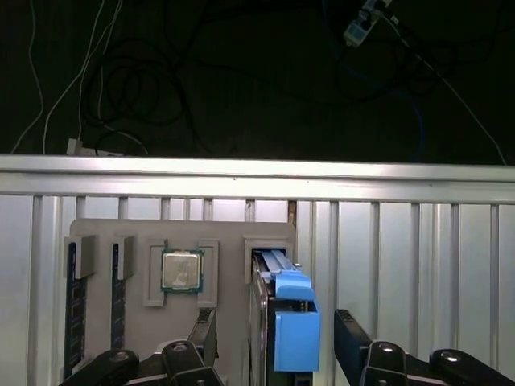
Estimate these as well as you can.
What's the actual width across the chip at pixel (181,269)? Measure in mm.
The width of the chip at pixel (181,269) is 36 millimetres.
What's the depth of the disk at pixel (293,329) in this frame? Measure in mm.
From the look of it, the disk at pixel (293,329) is 140 millimetres from the camera.
How far from the camera would you say the chip at pixel (181,269) is? Measure in mm.
The camera's distance to the chip at pixel (181,269) comes out to 276 millimetres.
